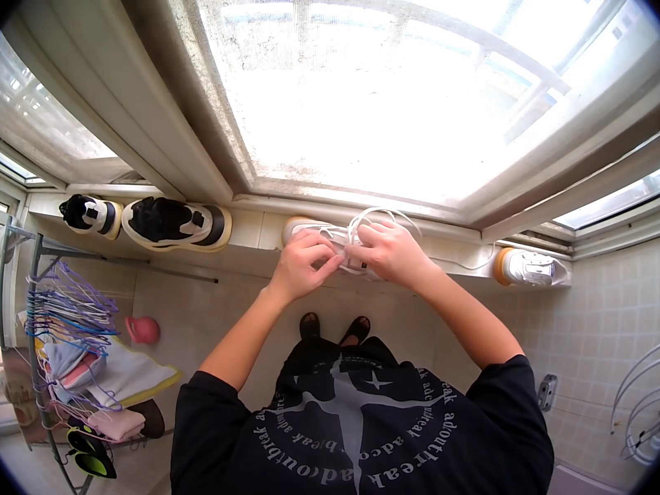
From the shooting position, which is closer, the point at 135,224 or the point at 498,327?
the point at 498,327

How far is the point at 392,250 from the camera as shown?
1.260ft

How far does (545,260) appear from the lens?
496 millimetres

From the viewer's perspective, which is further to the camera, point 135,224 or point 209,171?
point 135,224

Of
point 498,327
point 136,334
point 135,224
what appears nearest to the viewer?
point 498,327

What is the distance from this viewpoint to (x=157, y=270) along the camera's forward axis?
1.75 meters

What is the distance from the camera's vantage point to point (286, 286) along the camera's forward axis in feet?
1.36

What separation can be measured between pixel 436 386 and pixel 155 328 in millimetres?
1698

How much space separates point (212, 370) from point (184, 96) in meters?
0.41

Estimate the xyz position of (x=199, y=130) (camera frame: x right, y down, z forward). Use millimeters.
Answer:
(-169, -151, 275)

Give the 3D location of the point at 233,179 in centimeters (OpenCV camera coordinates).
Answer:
(-16.9, -12.0, 41.6)

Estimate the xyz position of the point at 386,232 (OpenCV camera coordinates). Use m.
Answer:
(0.090, -0.024, 0.401)

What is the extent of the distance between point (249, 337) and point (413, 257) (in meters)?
0.30

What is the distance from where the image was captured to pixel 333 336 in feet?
5.13

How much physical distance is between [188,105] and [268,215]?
33.8 centimetres

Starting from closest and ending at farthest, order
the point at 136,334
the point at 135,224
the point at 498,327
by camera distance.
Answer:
the point at 498,327 < the point at 135,224 < the point at 136,334

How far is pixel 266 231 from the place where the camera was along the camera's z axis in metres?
0.55

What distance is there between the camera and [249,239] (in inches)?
21.07

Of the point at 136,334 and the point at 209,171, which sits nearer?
the point at 209,171

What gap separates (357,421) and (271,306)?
0.23m

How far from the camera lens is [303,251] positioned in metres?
0.41

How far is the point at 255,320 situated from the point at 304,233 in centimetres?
17.2

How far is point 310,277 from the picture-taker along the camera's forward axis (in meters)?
0.41
